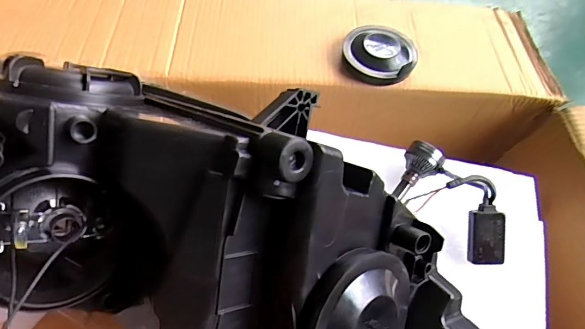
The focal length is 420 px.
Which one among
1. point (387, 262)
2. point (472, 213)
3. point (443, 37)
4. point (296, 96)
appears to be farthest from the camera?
point (443, 37)

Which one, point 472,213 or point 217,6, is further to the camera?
point 217,6

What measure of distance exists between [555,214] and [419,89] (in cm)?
20.6

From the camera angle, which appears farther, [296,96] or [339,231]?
[296,96]

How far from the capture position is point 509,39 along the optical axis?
0.494 m

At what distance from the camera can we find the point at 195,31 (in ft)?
1.566

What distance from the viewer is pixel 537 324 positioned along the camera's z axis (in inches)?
14.06

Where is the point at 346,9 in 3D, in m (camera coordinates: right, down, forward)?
(0.066, -0.188, 0.512)

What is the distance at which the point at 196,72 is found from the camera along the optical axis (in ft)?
1.467

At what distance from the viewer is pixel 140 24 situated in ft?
1.566

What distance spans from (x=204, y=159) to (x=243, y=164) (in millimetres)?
20

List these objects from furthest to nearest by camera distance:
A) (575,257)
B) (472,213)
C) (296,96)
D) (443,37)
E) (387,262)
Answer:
(443,37) > (575,257) > (472,213) > (296,96) > (387,262)

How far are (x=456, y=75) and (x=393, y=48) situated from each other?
7.8 centimetres

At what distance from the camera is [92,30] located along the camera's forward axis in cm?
46.8

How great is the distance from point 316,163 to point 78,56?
1.174 ft

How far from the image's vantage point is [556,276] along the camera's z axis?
46.9 centimetres

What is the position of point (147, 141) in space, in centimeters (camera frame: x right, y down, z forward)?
(-7.2, -1.1, 20.8)

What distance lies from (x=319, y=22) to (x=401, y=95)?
13.2 cm

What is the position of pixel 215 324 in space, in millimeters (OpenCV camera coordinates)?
(-41, 86, 225)

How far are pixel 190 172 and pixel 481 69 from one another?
1.238 ft

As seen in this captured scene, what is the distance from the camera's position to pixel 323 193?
212mm

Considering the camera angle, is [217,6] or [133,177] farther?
[217,6]

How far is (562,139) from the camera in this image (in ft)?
1.455
